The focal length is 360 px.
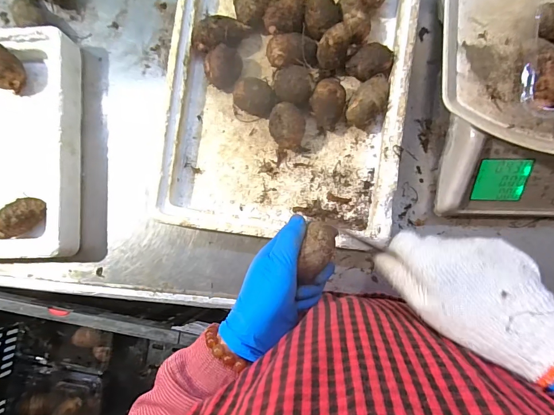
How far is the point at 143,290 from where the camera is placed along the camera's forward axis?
0.485 metres

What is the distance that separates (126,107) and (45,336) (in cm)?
49.1

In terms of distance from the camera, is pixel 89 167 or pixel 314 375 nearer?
pixel 314 375

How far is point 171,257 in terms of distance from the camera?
1.593ft

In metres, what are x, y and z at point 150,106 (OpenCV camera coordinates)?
(-0.173, -0.137, 0.503)

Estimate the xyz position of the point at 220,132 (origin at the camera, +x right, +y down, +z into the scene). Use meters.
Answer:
(-0.074, -0.098, 0.481)

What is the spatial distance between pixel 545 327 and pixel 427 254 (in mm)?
84

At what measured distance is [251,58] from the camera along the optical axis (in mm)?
488

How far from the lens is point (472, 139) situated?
15.17 inches

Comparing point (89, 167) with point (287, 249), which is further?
point (89, 167)

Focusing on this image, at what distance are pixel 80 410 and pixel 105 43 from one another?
2.050ft

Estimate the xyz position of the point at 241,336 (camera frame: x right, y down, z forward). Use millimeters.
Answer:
(-28, 103, 276)

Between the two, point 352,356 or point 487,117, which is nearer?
point 352,356

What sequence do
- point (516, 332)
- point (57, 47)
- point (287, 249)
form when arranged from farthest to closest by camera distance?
point (57, 47)
point (287, 249)
point (516, 332)

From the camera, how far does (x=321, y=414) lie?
17.6 centimetres

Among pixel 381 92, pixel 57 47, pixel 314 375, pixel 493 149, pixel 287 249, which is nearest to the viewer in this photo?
pixel 314 375

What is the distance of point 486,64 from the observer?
1.195 ft

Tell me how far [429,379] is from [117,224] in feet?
1.415

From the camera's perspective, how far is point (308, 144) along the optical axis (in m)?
0.469

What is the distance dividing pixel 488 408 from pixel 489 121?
28.1 centimetres

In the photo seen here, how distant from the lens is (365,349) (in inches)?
8.74

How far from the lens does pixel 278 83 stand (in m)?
0.449

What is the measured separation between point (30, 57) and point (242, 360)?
51.0cm
